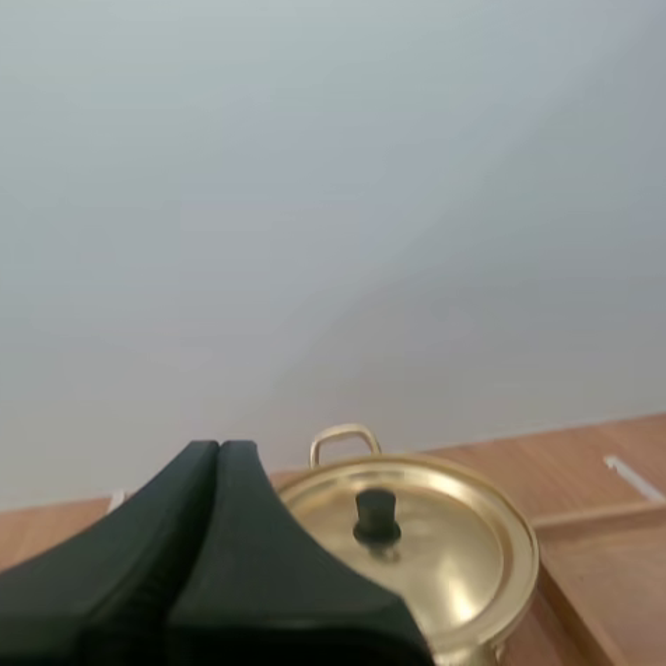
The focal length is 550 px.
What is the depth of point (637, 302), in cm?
50.1
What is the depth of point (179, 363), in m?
0.492
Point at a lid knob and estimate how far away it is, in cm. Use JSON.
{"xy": [377, 529], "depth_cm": 30.7}
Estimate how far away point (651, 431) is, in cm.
50.8
